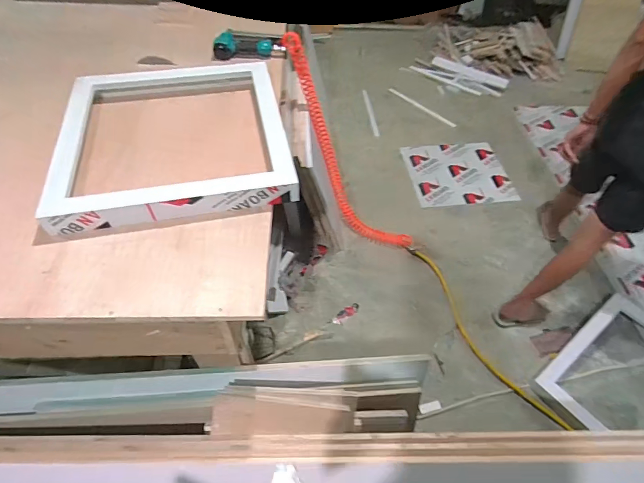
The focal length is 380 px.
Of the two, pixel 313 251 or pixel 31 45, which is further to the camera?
pixel 313 251

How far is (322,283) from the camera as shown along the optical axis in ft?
5.55

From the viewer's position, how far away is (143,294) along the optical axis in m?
0.76

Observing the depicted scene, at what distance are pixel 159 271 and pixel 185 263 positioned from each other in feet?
0.17

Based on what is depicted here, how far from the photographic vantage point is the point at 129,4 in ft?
4.89

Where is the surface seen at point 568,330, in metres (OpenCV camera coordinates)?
(1.014, 0.366, 1.569)

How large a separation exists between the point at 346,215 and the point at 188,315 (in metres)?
1.25

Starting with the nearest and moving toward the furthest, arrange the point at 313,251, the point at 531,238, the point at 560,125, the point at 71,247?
1. the point at 71,247
2. the point at 313,251
3. the point at 531,238
4. the point at 560,125

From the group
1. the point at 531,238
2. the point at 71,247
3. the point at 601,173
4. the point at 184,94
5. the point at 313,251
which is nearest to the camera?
the point at 71,247

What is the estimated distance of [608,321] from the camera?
5.030 ft

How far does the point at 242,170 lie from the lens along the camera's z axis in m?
1.00

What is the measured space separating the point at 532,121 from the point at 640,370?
1.49 metres

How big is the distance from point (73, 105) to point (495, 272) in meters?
1.73

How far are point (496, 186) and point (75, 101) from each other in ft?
6.46

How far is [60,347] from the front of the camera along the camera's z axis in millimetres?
811

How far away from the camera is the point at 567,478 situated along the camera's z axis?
97.9 cm

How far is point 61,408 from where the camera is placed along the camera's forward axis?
1015 millimetres

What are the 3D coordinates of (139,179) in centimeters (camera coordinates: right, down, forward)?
(-45.8, -15.6, 95.8)

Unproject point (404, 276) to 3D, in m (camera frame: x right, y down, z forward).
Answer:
(0.389, 0.165, 1.798)

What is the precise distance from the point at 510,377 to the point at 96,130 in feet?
5.35

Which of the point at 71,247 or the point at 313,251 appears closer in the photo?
the point at 71,247

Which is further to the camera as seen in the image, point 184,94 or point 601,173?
point 601,173

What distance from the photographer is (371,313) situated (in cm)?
164.7
